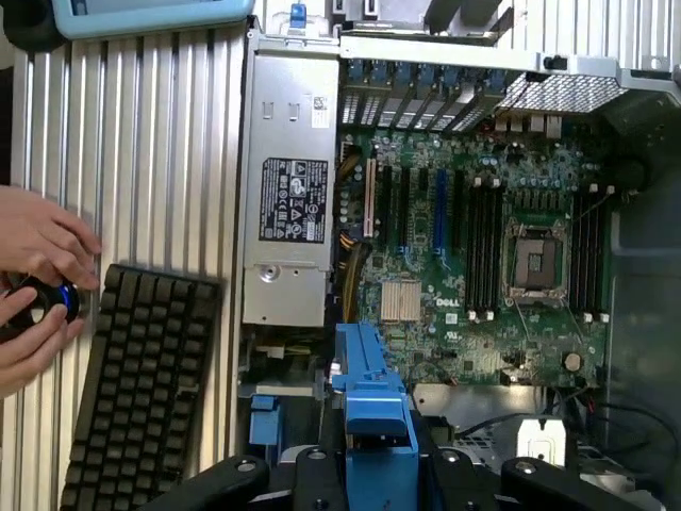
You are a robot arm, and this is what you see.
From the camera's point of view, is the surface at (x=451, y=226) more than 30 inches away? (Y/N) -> N
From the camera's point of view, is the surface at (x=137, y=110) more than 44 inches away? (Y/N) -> N
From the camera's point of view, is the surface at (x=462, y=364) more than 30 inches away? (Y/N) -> N
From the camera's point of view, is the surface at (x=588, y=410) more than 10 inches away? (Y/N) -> Y
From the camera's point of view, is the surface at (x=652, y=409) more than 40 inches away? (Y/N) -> N
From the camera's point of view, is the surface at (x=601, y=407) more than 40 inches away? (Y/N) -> N
